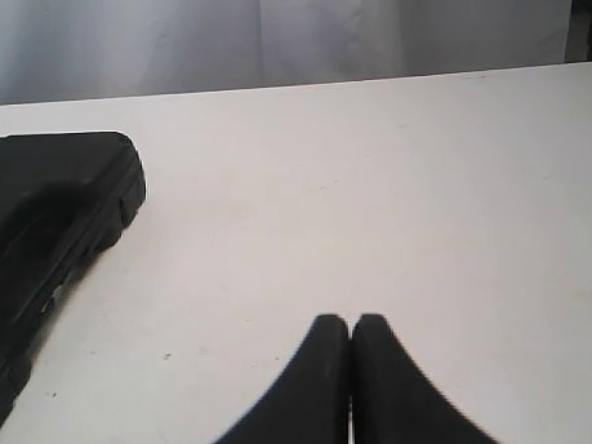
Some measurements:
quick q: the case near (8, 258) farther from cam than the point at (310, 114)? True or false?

false

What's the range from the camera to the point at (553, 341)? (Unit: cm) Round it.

approximately 34cm

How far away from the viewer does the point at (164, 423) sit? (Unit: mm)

approximately 333mm

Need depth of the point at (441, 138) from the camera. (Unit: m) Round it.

approximately 0.55m

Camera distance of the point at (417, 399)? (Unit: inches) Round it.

approximately 3in

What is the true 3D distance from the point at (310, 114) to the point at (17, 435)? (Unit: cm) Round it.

approximately 38cm

